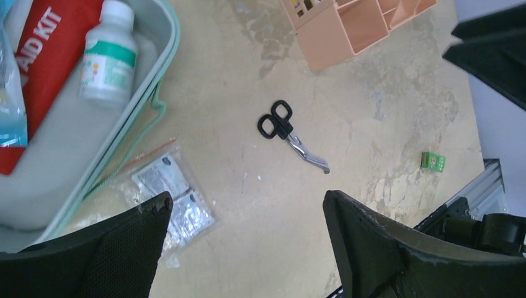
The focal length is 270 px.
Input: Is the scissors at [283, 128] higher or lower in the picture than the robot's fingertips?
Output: higher
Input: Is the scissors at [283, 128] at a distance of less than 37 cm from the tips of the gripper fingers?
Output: yes
